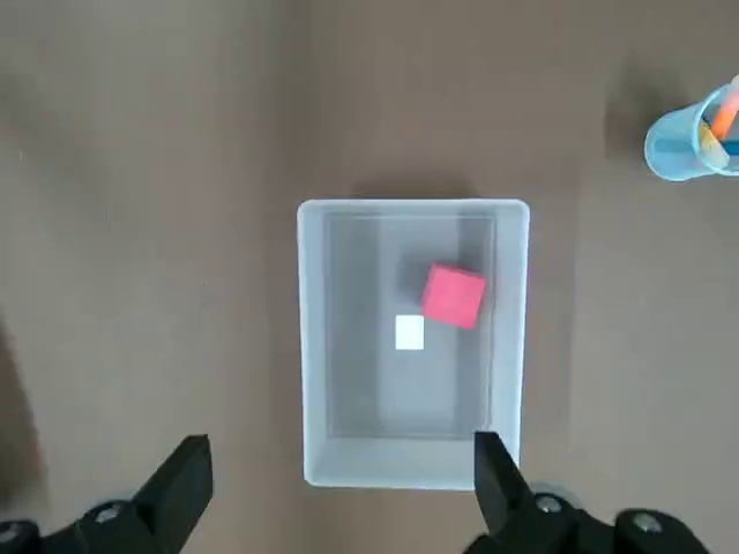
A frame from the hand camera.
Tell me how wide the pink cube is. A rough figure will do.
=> 6 cm
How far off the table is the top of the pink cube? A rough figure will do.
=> 7 cm
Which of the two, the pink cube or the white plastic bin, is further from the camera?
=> the white plastic bin
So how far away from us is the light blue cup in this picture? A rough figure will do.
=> 48 cm
